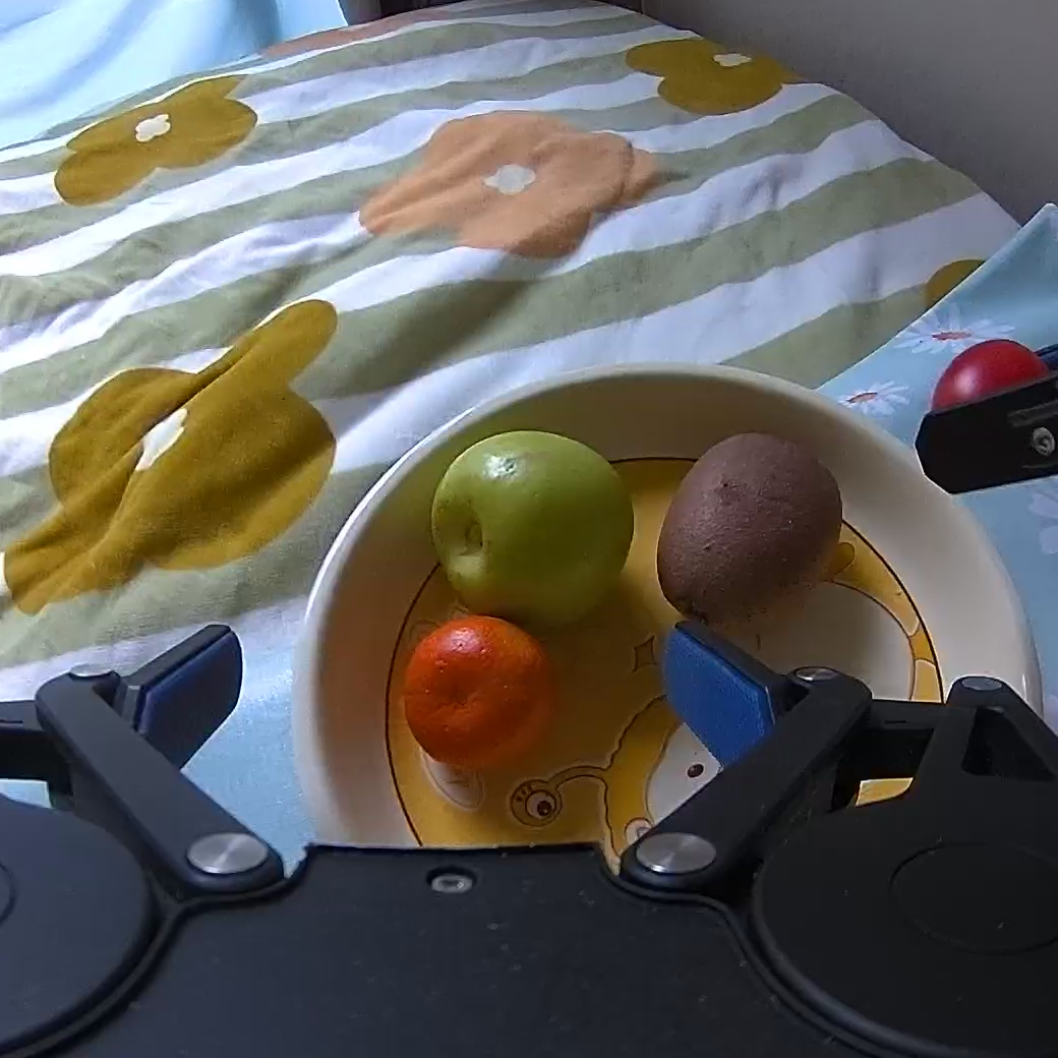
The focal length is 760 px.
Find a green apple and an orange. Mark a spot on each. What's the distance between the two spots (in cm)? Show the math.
Green apple: at (528, 513), depth ≈ 18.6 cm
Orange: at (477, 688), depth ≈ 17.3 cm
Difference in the image plane ≈ 4.2 cm
Depth difference = 18.6 − 17.3 = 1.3 cm
Straight-line distance = √(difference in the image plane² + depth difference²) = √(4.2² + 1.3²) = 4.4 cm
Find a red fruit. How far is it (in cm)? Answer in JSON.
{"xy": [992, 366], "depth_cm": 13.2}
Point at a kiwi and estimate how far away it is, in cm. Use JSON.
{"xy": [755, 518], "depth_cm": 18.9}
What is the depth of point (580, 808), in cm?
17.9
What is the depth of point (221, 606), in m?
0.430
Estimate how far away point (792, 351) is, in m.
0.515
